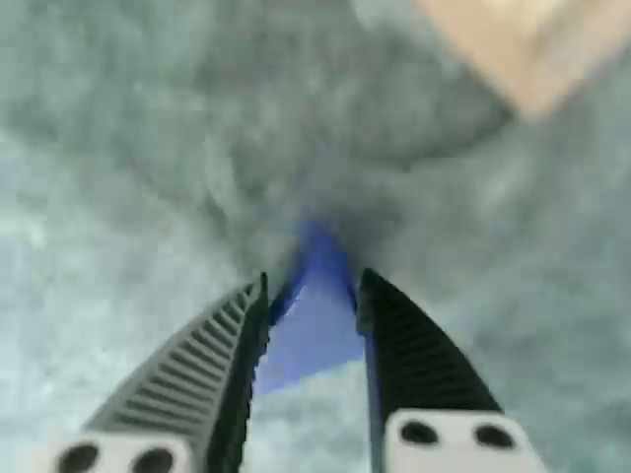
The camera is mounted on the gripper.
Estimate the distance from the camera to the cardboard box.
9.4 cm
